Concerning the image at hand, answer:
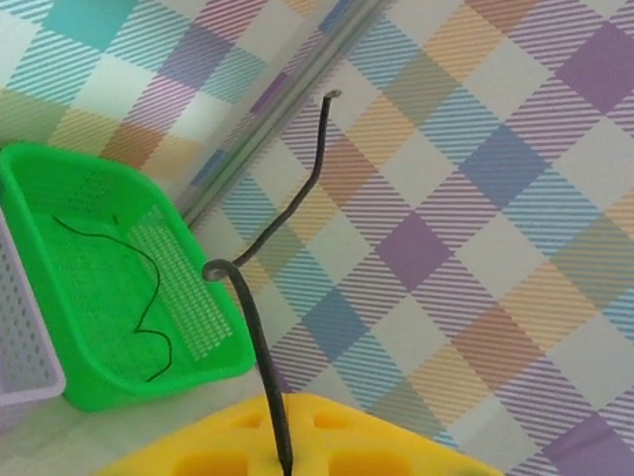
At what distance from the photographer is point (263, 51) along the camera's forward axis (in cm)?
81.6

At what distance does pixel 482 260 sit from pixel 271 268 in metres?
0.35

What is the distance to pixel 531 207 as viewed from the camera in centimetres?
74.2

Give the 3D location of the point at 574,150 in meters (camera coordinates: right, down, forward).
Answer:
(0.334, -0.114, 0.718)

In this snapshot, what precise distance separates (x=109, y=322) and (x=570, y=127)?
2.138ft

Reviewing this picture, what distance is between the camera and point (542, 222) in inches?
28.92

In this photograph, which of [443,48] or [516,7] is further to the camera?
[443,48]

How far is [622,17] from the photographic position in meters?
0.69

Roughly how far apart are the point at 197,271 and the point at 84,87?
0.29m

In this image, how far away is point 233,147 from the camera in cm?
94.6

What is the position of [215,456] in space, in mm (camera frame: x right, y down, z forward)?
(-13, 29, 71)

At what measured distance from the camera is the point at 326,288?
88.6 cm

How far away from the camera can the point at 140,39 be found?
661 millimetres

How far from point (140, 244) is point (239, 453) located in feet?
2.58

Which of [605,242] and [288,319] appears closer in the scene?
[605,242]

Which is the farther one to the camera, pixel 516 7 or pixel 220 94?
pixel 220 94

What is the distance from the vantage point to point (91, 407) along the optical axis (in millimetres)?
561

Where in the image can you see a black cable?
[252,326]
